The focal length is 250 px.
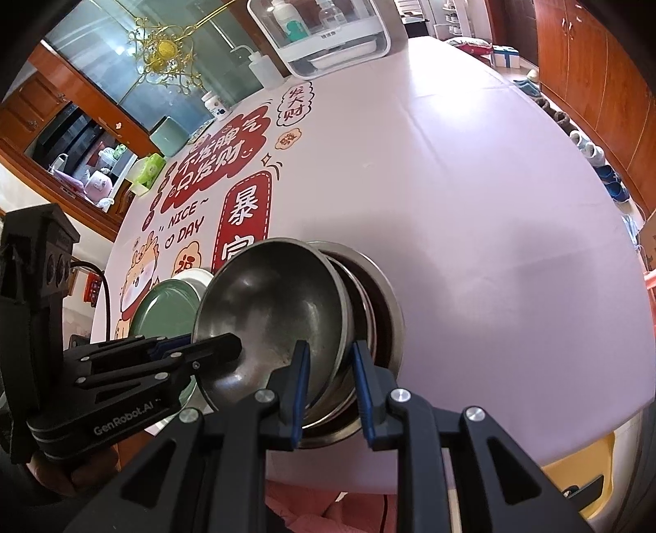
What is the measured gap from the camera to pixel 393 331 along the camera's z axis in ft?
0.480

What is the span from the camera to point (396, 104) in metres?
0.297

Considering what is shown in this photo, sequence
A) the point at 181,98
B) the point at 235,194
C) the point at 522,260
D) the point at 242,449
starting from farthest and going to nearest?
the point at 181,98, the point at 235,194, the point at 522,260, the point at 242,449

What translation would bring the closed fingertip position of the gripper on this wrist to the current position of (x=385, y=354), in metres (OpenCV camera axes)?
(0.033, 0.007, 0.016)

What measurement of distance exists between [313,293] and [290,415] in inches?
3.39

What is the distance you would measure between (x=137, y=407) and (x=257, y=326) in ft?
0.317

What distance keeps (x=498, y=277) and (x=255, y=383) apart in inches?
7.84

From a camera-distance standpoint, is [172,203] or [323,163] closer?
[323,163]

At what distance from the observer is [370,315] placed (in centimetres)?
14.6

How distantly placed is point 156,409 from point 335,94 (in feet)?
1.680

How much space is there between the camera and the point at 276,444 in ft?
0.212

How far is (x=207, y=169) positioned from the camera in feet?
1.489

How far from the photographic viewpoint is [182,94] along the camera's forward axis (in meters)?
0.556

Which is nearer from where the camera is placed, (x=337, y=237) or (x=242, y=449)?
(x=242, y=449)

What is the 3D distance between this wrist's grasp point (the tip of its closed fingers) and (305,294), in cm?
4.1

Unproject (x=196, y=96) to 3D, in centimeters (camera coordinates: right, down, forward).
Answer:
(-44.6, -62.5, 57.6)

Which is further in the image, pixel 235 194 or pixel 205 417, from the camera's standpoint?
pixel 235 194

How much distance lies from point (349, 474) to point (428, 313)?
0.482 ft

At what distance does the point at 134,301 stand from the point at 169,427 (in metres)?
0.483

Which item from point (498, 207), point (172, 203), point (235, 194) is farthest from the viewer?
point (172, 203)

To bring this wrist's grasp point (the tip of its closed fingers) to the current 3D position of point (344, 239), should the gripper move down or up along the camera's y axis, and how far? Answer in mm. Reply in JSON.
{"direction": "up", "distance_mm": 78}

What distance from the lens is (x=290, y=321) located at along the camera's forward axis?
15.7cm

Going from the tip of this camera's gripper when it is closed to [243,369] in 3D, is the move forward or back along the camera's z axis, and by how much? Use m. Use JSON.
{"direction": "forward", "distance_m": 0.022}

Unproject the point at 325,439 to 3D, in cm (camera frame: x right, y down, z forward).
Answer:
(-0.2, 9.3, 12.8)

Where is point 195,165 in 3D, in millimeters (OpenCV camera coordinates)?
(-329, -288, 504)

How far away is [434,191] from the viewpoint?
222 mm

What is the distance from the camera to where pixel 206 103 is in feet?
1.706
